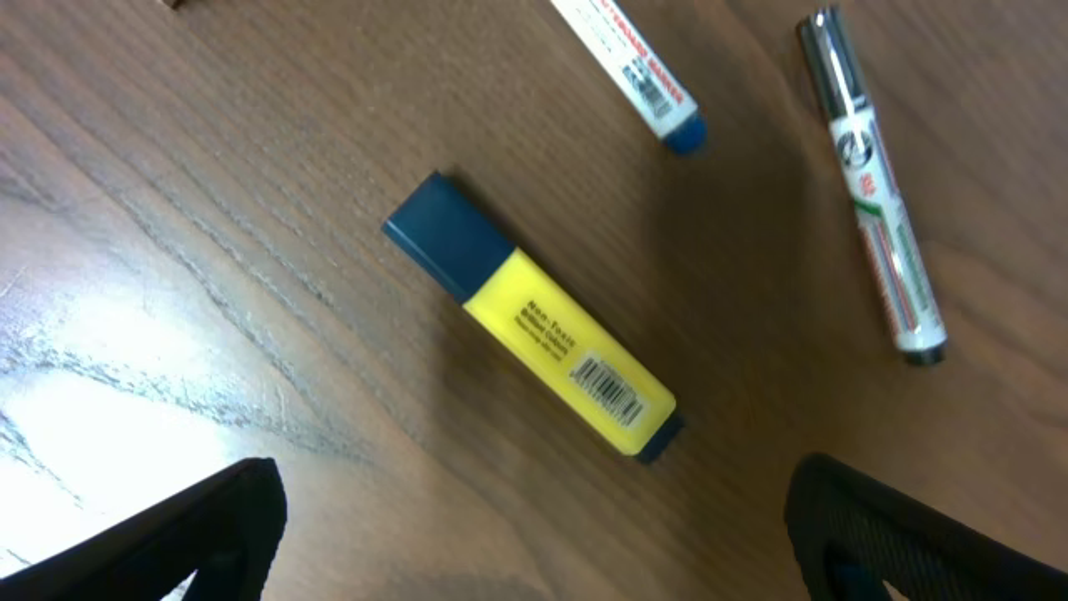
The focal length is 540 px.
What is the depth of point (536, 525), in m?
0.184
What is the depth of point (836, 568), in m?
0.080
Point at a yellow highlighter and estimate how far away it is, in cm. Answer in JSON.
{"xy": [443, 232], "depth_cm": 15.7}
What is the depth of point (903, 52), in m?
0.212
